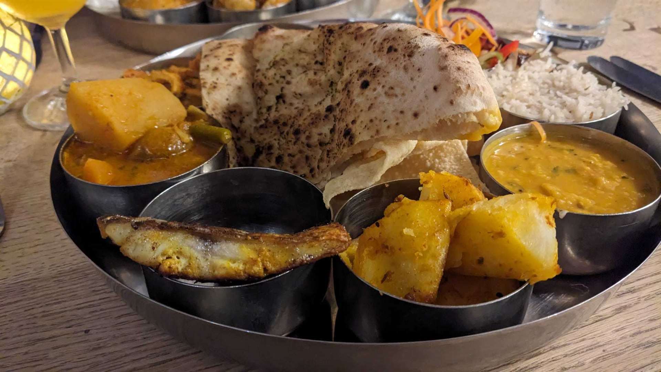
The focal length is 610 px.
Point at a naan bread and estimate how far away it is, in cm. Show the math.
Position in the image: (343, 94)
Opposite edges: (203, 97), (491, 89)
Size in pixels = sqrt((491 - 203)^2 + (97 - 89)^2) = 288 px
Actual size ≈ 17.6 cm
Distance from the camera = focal length * actual size / size in pixels = 610 * 17.6 / 288 = 37.3 cm
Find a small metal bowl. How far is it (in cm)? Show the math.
Position in the image: (398, 311)
Opposite edges: (335, 219), (476, 333)
Size in pixels = sqrt((476 - 335)^2 + (333 - 219)^2) = 181 px
Actual size ≈ 8.0 cm
Distance from the camera = focal length * actual size / size in pixels = 610 * 8.0 / 181 = 27.0 cm
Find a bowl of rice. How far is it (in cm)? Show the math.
Position in the image: (555, 94)
Opposite edges: (489, 82), (625, 106)
Size in pixels = sqrt((625 - 489)^2 + (106 - 82)^2) = 138 px
Actual size ≈ 9.9 cm
Distance from the camera = focal length * actual size / size in pixels = 610 * 9.9 / 138 = 43.8 cm
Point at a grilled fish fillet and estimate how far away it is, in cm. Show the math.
Position in the image: (217, 247)
Opposite edges: (102, 236), (344, 249)
Size in pixels = sqrt((344 - 102)^2 + (249 - 236)^2) = 242 px
Actual size ≈ 10.7 cm
Distance from the camera = focal length * actual size / size in pixels = 610 * 10.7 / 242 = 27.0 cm
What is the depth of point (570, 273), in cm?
32.7
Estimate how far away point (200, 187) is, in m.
0.34
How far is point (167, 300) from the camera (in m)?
0.28
